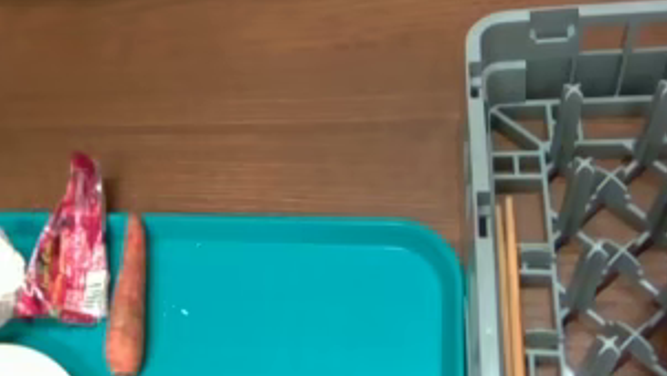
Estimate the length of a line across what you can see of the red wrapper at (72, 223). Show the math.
True span ≈ 12.5 cm
Opposite edges: (59, 316), (83, 154)
Span in pixels = √((83 - 59)² + (316 - 154)²) = 164 px
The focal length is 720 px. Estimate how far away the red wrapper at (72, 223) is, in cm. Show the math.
Distance from the camera = focal length · true span / span in pixels = 720 · 12.5 / 164 = 54.9 cm
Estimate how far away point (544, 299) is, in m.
0.455
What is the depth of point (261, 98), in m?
0.611
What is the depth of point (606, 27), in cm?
47.5
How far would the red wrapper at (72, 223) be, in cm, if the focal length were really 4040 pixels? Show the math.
Distance from the camera = focal length · true span / span in pixels = 4040 · 12.5 / 164 = 307.9 cm
